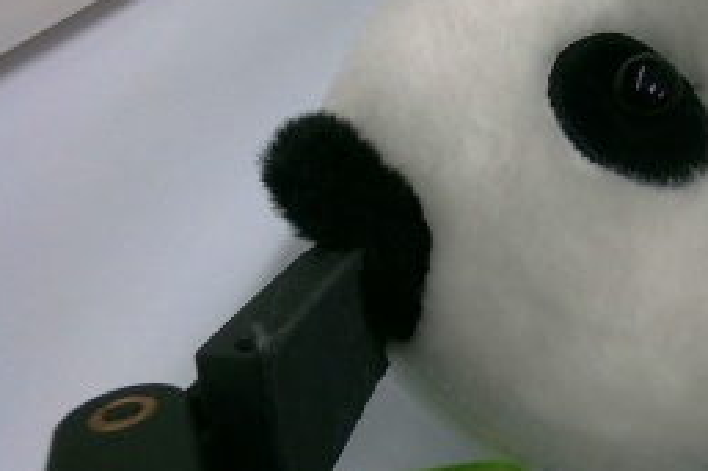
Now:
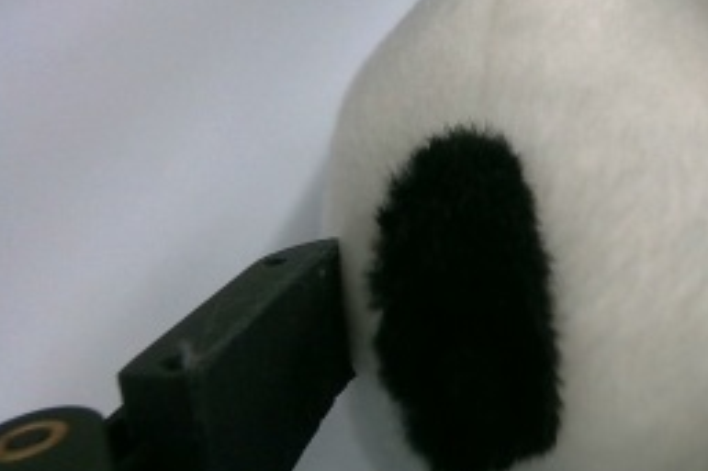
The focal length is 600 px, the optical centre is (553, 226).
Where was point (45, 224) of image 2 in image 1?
[95, 288]
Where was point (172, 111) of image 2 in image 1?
[215, 164]
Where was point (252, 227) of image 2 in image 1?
hidden
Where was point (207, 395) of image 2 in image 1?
on the gripper
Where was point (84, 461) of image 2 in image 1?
on the gripper
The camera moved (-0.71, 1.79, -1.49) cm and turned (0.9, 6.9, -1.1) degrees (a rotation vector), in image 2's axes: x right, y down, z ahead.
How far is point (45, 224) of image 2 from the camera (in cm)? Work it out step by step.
Same point in image 1: (95, 288)
Lens distortion: small
Corrected for the turn = (95, 288) rotated by (-0.9, -6.9, 1.1) degrees = (-34, 294)
Shift in x = -34 - 45 = -79 px
Pixels from centre = -34 - 553 = -587 px
Depth = (focal length · move right - pixels from centre · move ahead) / shift = (600 · (-0.71) - (-587) · (-1.49)) / (-79) = (-426 - 874.63) / (-79) = -1300.63 / (-79) = 16.5 cm
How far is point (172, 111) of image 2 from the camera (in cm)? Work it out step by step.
Same point in image 1: (215, 164)
Lens distortion: small
Corrected for the turn = (215, 164) rotated by (-0.9, -6.9, 1.1) degrees = (114, 161)
Shift in x = 114 - 172 = -58 px
Pixels from centre = 114 - 553 = -439 px
Depth = (focal length · move right - pixels from centre · move ahead) / shift = (600 · (-0.71) - (-439) · (-1.49)) / (-58) = (-426 - 654.11) / (-58) = -1080.11 / (-58) = 18.6 cm
